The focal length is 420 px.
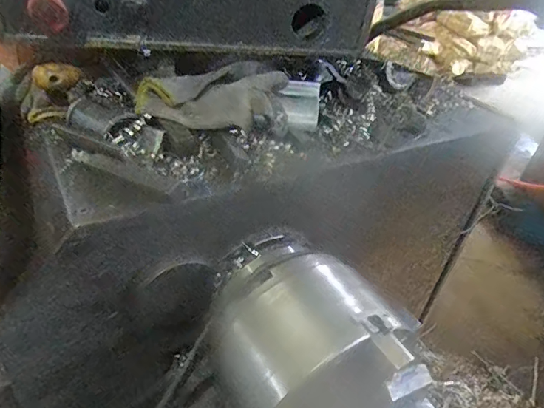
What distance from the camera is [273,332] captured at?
1.341 feet

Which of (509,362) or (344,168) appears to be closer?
(344,168)

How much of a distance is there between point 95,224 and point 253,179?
0.558 feet

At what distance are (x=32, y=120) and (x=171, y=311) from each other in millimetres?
291

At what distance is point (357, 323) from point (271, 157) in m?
0.208

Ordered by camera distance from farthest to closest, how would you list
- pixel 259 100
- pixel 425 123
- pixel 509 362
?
pixel 509 362 → pixel 425 123 → pixel 259 100

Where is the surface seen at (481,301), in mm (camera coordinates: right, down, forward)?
(921, 430, 1857)

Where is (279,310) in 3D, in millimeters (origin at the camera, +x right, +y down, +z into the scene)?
(7, 106, 421)

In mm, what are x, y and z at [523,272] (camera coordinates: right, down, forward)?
(1252, 340, 2103)

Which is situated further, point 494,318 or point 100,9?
point 494,318

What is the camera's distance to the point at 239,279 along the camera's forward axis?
475mm

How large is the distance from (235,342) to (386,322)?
15.1 cm

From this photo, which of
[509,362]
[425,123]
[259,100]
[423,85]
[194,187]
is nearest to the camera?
[194,187]

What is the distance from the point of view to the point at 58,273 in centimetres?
40.8

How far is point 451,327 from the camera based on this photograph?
1726 mm

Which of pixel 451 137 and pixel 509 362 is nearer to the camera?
pixel 451 137

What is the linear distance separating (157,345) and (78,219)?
218mm

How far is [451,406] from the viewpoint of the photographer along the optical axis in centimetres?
98.6

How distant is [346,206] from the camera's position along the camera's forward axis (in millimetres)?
590

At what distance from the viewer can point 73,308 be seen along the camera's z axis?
436 mm

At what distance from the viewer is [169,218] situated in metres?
0.427

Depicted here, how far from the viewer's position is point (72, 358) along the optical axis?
480mm

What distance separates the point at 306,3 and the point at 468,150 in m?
0.349
